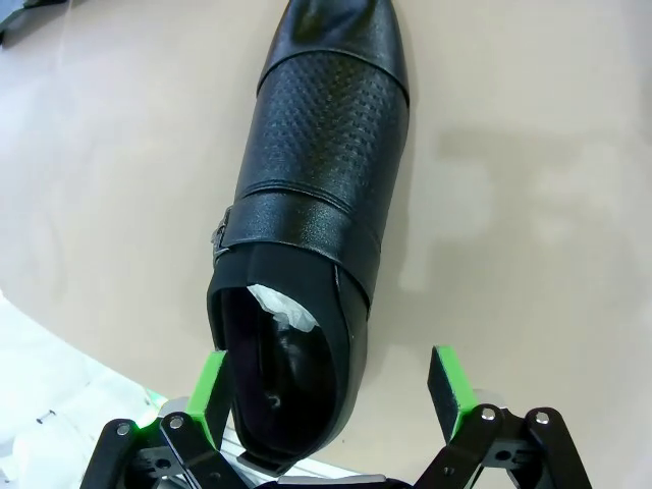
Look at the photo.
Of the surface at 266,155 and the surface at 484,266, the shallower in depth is the surface at 266,155.
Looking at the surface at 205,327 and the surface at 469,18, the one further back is the surface at 205,327.
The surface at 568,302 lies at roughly 0.186m from the camera.
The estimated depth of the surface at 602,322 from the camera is 0.180m.
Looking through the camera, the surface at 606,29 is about 0.140m away.
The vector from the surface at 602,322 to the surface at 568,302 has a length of 0.030m.
